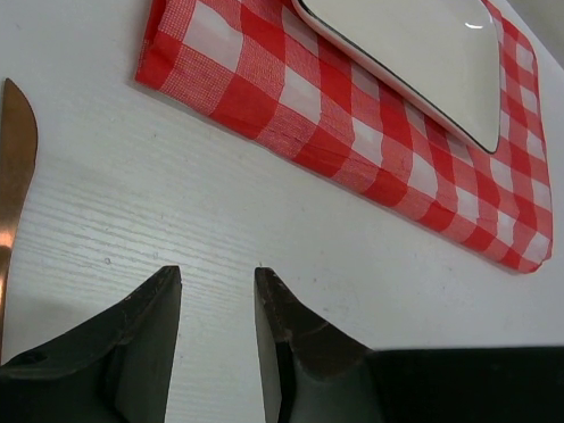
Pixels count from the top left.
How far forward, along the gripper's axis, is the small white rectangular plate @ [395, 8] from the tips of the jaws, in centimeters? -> 26 centimeters
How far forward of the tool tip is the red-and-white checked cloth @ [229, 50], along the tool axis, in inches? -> 5 inches
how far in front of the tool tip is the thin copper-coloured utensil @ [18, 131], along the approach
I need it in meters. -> 0.07 meters
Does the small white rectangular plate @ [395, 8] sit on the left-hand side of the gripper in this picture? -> no
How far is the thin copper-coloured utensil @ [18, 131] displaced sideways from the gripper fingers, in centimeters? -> left 9 centimeters
